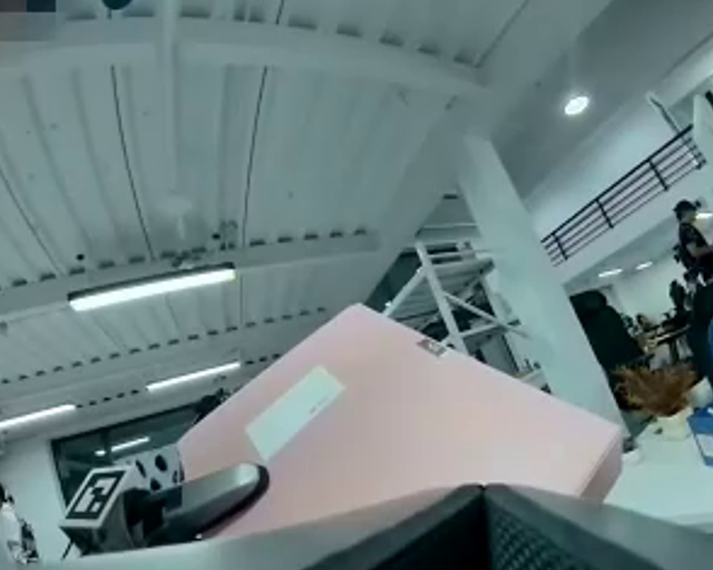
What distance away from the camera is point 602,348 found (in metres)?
1.785

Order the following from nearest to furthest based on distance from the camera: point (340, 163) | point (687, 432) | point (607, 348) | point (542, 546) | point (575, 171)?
point (542, 546) < point (687, 432) < point (607, 348) < point (340, 163) < point (575, 171)

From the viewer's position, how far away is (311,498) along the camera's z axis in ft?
0.762

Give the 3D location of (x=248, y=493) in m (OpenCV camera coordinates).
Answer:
(-0.083, 0.143, 0.249)

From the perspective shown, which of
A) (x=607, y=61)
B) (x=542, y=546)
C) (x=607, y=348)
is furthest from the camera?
(x=607, y=61)

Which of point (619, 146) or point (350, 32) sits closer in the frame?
point (350, 32)

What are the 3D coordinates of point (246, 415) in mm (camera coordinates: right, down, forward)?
(-103, 115, 334)

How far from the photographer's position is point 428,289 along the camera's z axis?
2186 mm

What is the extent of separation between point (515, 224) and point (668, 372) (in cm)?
140.7

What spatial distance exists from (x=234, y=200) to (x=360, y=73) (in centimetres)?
128.9

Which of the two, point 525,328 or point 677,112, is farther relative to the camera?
point 677,112

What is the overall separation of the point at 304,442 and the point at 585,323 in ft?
7.080

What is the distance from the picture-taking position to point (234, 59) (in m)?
1.482

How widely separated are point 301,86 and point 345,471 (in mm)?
2041

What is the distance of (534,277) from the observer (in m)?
1.874

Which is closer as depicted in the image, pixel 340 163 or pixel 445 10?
pixel 445 10

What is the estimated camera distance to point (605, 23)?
350.6 centimetres

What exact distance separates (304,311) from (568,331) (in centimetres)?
359.6

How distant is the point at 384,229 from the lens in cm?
334.9

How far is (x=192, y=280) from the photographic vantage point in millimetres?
2605

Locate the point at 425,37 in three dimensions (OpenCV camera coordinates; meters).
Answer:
(0.280, -1.310, 1.724)

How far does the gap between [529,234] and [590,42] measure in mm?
4122

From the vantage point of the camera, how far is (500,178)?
2.104m
